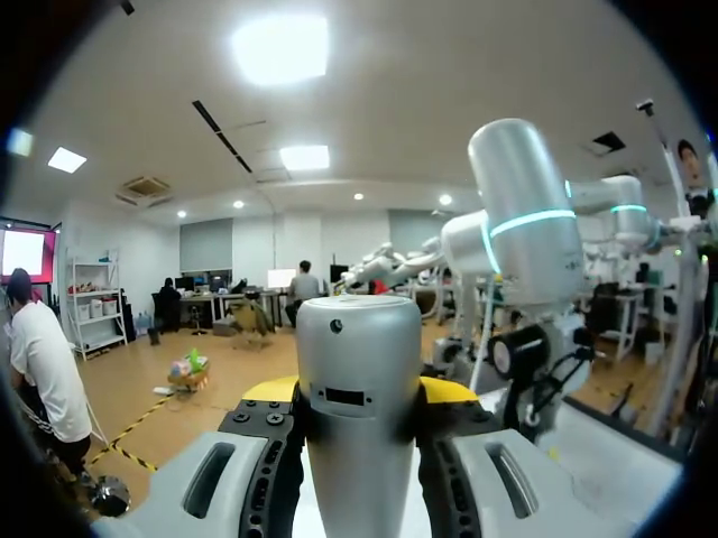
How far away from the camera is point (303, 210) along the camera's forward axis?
4657mm

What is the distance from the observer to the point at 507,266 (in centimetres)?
19.2

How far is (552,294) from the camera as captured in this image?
0.158 m

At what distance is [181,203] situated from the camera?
3.398 meters

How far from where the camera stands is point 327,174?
3.421 meters

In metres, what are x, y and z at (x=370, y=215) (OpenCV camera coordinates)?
(0.122, -1.278, 4.816)

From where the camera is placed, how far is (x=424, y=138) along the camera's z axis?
2.451m

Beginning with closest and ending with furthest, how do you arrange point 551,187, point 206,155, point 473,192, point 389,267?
point 551,187 < point 389,267 < point 206,155 < point 473,192

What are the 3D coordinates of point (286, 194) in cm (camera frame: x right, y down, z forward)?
(-140.0, -148.7, 391.6)

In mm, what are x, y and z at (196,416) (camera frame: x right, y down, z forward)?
(-1354, 1122, 1309)

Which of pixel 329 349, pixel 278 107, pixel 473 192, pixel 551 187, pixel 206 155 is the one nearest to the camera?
pixel 329 349

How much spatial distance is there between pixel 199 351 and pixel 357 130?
3.714m

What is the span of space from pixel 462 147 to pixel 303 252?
3.466m

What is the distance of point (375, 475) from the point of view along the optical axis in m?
0.070

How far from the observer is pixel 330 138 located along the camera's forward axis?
2.416 m

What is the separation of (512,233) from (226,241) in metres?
5.390

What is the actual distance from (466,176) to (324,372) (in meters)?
4.251

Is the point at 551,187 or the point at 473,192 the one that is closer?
the point at 551,187

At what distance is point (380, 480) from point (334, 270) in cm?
432.2

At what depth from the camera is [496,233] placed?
0.660 ft

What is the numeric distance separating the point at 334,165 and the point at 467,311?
262.4 cm

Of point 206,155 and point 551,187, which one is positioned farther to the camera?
point 206,155

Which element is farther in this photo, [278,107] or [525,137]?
[278,107]
